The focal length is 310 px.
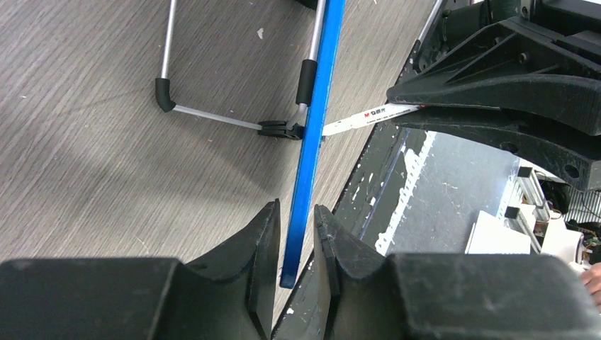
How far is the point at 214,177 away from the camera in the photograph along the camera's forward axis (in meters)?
0.282

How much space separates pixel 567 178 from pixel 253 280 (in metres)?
0.170

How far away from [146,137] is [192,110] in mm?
44

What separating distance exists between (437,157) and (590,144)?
1.271ft

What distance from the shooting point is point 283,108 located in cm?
32.2

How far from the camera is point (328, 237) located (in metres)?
0.096

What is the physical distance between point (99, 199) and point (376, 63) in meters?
0.349

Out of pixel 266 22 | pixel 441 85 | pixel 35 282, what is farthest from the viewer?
pixel 266 22

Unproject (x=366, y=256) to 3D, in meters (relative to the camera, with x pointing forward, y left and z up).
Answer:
(0.082, -0.018, -0.022)

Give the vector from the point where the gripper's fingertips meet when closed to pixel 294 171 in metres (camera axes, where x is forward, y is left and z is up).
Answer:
(0.188, 0.004, 0.019)

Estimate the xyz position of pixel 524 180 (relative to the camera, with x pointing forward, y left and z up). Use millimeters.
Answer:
(773, -571, -23)

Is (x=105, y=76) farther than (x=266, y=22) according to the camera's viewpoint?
No

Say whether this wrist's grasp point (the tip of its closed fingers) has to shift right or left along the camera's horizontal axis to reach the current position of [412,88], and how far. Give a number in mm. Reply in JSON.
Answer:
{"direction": "right", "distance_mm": 77}

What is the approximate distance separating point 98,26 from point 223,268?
23.2cm

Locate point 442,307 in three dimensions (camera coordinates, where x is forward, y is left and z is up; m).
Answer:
(0.030, -0.014, -0.013)

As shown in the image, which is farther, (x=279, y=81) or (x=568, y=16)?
(x=279, y=81)

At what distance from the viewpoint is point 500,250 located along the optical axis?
662 millimetres

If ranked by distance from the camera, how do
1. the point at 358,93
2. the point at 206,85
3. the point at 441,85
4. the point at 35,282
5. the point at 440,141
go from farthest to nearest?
the point at 440,141 → the point at 358,93 → the point at 206,85 → the point at 441,85 → the point at 35,282

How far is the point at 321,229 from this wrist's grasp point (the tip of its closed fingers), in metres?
0.044

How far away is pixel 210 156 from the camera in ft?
0.913

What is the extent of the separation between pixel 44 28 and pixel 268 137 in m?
0.187

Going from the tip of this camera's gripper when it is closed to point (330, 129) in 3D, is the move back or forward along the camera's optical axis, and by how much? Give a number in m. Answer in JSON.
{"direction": "forward", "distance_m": 0.078}

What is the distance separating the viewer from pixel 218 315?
0.169ft

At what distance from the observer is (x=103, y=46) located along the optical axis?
0.221 m

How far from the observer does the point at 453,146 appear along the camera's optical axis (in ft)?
1.793

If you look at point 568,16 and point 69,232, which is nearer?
point 568,16

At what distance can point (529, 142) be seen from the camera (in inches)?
6.37
